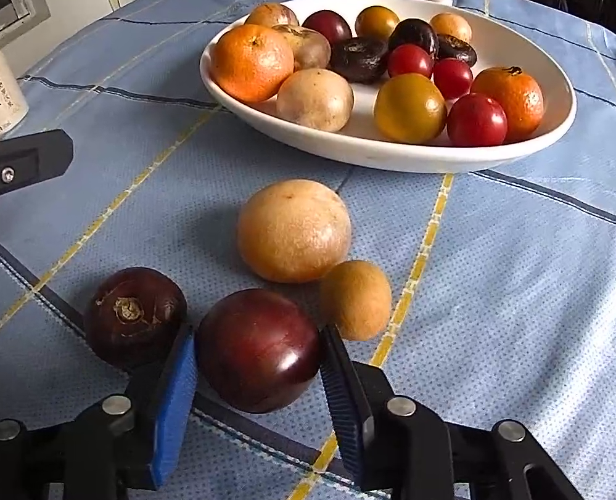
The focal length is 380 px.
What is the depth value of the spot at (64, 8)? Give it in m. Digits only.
0.97

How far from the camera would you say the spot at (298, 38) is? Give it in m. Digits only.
0.21

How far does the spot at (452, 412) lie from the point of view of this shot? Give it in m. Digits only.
0.12

